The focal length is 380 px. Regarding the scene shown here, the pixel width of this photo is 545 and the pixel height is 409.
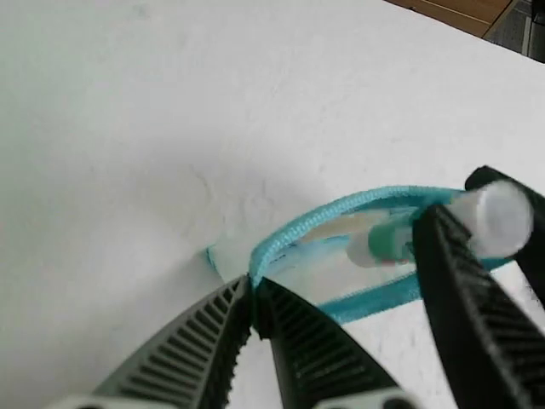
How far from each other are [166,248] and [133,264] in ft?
0.10

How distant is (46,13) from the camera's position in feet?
1.33

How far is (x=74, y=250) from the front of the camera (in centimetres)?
31.6

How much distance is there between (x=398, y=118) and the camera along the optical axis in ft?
1.33

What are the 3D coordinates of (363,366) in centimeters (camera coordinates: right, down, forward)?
(2.0, 3.6, 8.6)

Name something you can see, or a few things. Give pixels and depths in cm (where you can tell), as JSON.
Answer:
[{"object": "tube", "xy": [503, 217], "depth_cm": 11.5}, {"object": "pouch", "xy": [357, 205]}]

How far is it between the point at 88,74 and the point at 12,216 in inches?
6.11

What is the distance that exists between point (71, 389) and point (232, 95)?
29.1cm

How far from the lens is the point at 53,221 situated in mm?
323

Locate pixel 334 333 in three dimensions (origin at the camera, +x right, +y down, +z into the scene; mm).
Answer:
(15, 32, 96)

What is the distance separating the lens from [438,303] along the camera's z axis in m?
0.10

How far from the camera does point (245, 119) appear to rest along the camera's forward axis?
1.260ft

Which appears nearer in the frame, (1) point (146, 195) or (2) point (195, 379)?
(2) point (195, 379)

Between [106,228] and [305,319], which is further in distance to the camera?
[106,228]

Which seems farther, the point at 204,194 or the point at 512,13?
the point at 512,13

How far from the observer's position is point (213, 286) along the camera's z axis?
317 millimetres

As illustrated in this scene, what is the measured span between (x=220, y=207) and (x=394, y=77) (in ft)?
0.81

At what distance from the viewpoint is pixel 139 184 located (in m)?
0.34
